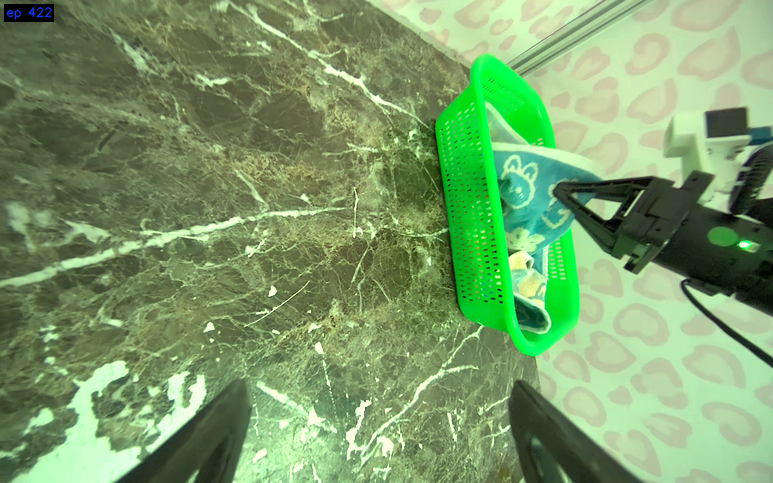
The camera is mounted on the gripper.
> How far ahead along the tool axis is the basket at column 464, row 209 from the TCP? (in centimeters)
~28.9 centimeters
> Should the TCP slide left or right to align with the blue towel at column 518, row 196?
Right
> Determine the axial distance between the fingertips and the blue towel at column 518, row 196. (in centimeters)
~27.4 centimeters
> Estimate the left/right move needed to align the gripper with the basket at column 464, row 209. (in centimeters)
Right 12.6 centimeters
